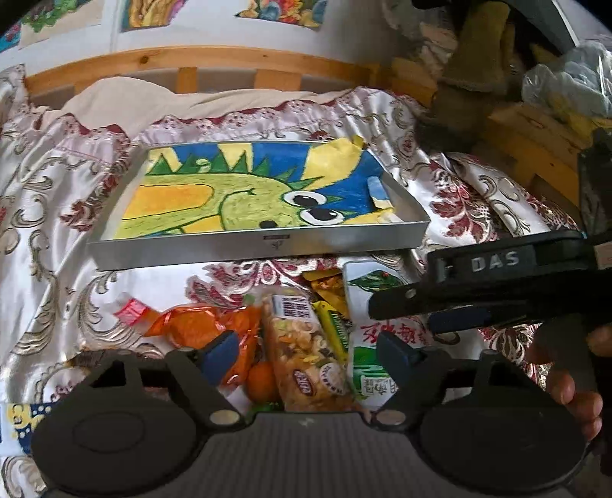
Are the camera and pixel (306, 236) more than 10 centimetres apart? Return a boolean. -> True
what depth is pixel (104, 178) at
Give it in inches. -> 11.9 inches.
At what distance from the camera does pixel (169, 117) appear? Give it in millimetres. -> 430 millimetres.
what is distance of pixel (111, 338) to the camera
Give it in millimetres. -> 178 millimetres.
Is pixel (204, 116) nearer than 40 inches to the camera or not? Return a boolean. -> True
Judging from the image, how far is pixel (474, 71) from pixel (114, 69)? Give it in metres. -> 0.724 metres.
